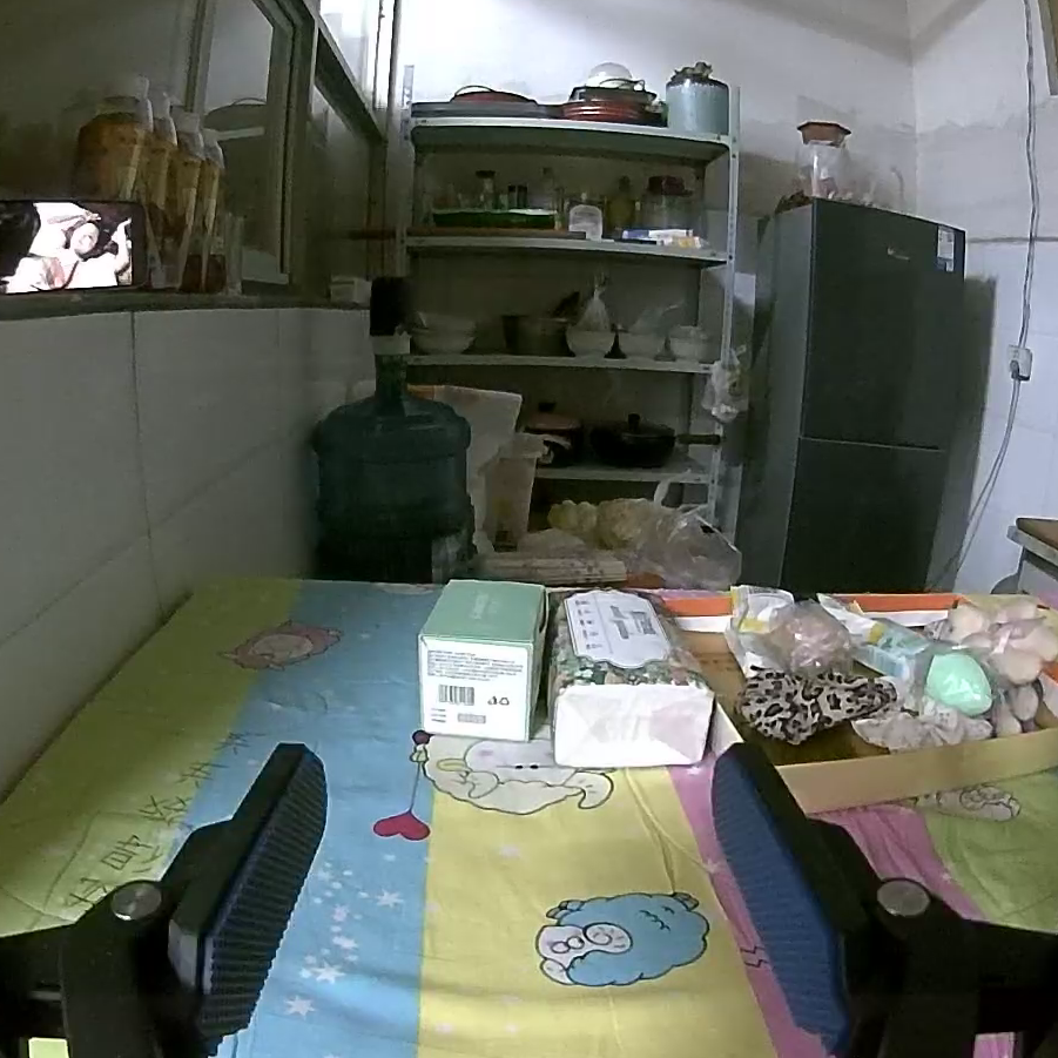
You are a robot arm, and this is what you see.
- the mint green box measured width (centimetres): 7.0
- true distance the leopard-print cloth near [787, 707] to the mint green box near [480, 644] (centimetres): 18.6
